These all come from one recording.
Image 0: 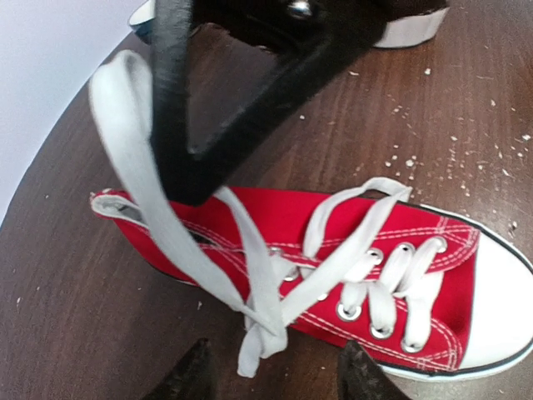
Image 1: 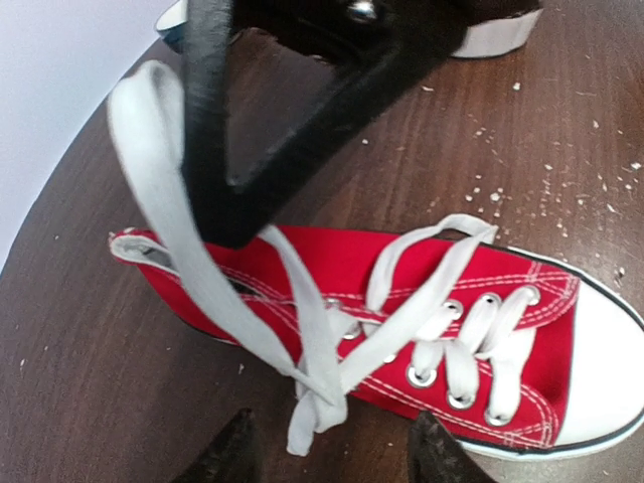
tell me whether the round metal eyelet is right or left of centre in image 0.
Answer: right
